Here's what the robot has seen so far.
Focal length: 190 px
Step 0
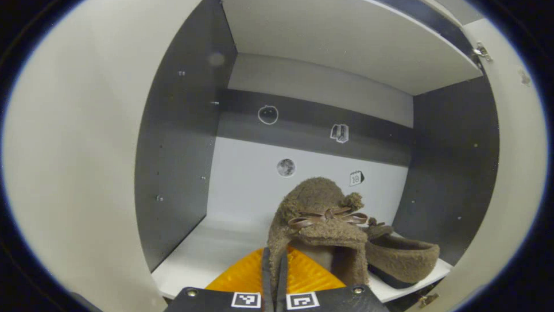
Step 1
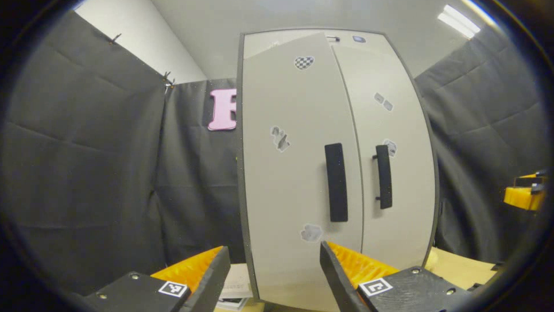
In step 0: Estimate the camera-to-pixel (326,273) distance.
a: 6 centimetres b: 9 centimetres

b: 9 centimetres

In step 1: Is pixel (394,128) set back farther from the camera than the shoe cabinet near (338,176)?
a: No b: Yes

b: Yes

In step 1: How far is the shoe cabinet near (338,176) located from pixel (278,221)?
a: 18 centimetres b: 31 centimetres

a: 18 centimetres

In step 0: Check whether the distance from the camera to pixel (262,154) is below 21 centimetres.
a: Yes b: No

b: No

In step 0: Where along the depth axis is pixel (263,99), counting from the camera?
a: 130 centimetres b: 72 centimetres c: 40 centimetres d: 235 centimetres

c: 40 centimetres

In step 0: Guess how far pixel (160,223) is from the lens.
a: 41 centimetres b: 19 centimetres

b: 19 centimetres

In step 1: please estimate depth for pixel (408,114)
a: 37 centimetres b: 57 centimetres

a: 37 centimetres

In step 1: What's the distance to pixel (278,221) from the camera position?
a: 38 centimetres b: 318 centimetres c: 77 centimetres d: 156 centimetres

a: 38 centimetres

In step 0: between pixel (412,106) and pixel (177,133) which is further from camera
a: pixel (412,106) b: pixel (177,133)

a: pixel (412,106)

